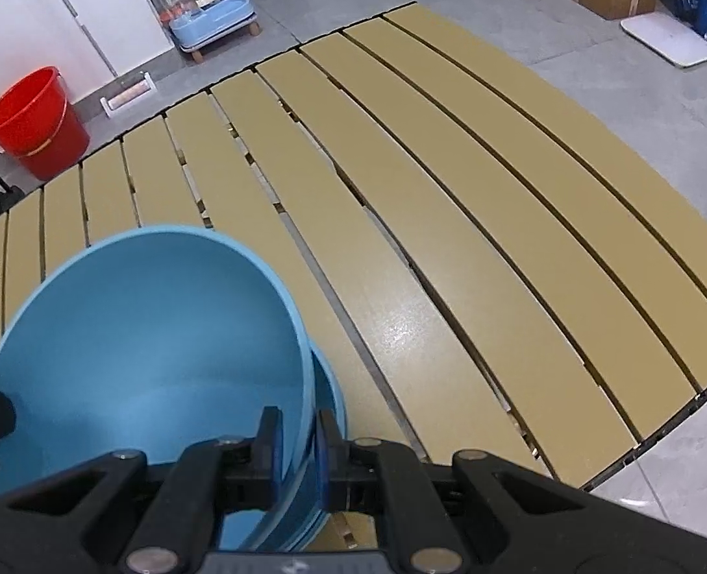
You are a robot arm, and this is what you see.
Input: Along the viewing direction, how far away is the point at (25, 111)? Tell me briefly.
Output: About 111.2 centimeters from the camera.
Input: Distance of the point at (552, 472) relative to the point at (25, 111)? Tell me briefly.
Output: Straight line: 151.2 centimeters.
Input: How much distance separates the camera from the point at (552, 358)? Tell me briefly.
Output: The camera is 27.9 centimeters from the point at (552, 358).
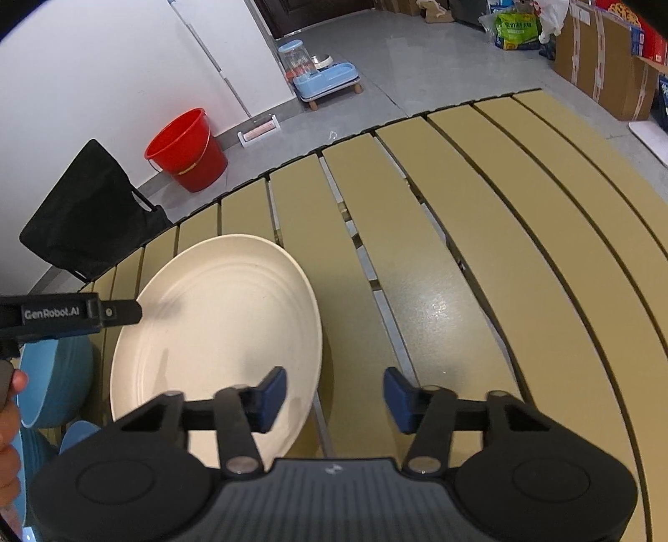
Input: Along the viewing direction, how far away is the point at (464, 66)? Tell me briefly.
Output: About 115.2 centimeters from the camera.
Input: Distance of the point at (352, 384) relative to the point at (551, 226)? Tell me briefly.
Output: Straight line: 17.6 centimeters.
Input: How much distance separates the camera from the point at (551, 226)? Tell me briefly.
Output: The camera is 17.8 centimeters from the point at (551, 226).
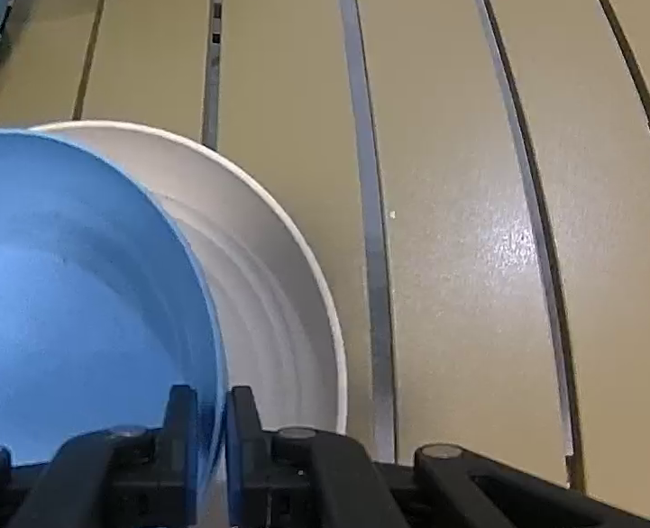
Input: Along the viewing direction, how far away is the point at (568, 81)? Tell me briefly.
Output: About 25.3 centimeters from the camera.
Input: Distance of the point at (74, 96) relative to the point at (568, 81)? Tell me briefly.
Output: Straight line: 20.8 centimeters.
Input: How much distance separates the camera from the point at (159, 225)? Tell me briefly.
Output: The camera is 15.0 centimeters from the point at (159, 225).
